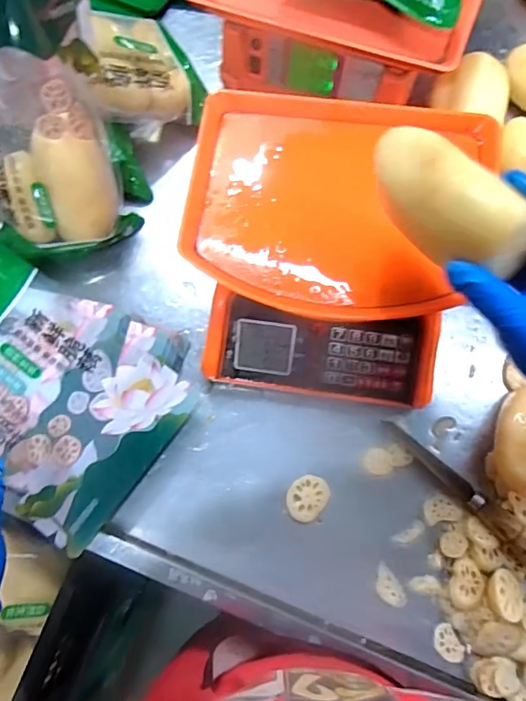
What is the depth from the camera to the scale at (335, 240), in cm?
51.6
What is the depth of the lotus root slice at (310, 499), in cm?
51.3
